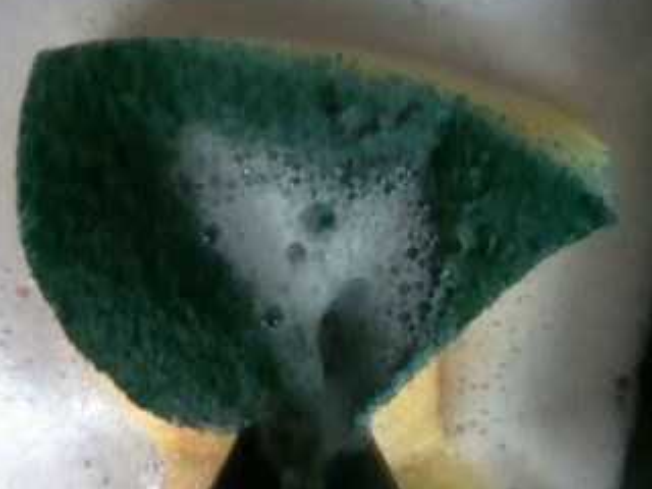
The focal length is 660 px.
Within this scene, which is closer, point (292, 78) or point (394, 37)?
point (292, 78)

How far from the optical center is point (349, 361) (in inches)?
3.18

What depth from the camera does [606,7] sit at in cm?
9.5

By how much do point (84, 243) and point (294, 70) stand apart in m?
0.032

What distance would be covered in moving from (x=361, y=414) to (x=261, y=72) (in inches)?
1.69

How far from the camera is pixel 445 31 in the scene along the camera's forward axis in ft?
0.316

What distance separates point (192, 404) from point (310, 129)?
36 mm

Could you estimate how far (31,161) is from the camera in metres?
0.074

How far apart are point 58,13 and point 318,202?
48 mm

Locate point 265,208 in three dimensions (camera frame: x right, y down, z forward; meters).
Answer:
(-0.007, -0.004, 0.077)

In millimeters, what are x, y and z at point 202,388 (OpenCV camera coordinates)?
(-15, 17, 81)

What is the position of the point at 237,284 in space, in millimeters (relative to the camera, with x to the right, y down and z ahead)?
(-10, 5, 78)

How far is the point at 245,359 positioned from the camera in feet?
0.263

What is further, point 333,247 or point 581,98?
point 581,98

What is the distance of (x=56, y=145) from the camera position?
74 millimetres

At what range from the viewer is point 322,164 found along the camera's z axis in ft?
0.249

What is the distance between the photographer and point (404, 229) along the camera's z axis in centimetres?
7.8

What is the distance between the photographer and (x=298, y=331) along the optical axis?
0.080 metres

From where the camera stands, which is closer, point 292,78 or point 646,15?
point 292,78

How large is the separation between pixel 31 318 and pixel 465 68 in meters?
0.076
